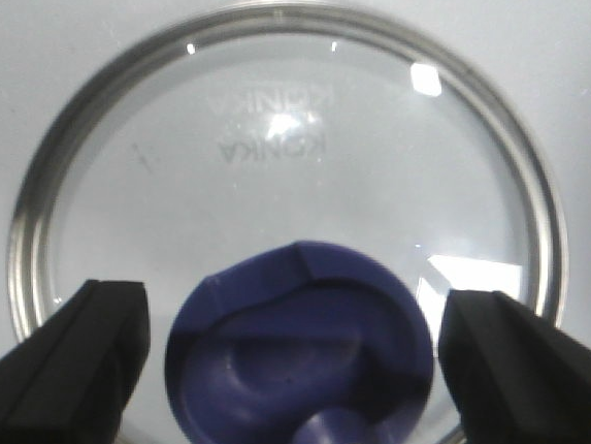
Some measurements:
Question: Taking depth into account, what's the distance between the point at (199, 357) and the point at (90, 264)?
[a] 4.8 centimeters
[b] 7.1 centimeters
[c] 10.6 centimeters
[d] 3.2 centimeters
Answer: [b] 7.1 centimeters

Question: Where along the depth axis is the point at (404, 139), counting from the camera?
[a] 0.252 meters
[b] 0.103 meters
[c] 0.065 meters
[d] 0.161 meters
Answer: [d] 0.161 meters

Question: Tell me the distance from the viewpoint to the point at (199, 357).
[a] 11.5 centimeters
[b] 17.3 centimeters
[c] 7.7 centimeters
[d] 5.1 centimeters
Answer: [a] 11.5 centimeters

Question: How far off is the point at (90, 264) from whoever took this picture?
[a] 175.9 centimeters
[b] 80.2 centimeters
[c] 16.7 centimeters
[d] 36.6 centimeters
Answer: [c] 16.7 centimeters

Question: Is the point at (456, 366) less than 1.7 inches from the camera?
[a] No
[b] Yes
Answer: [a] No

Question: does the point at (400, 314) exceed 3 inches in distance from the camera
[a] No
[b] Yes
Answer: [b] Yes

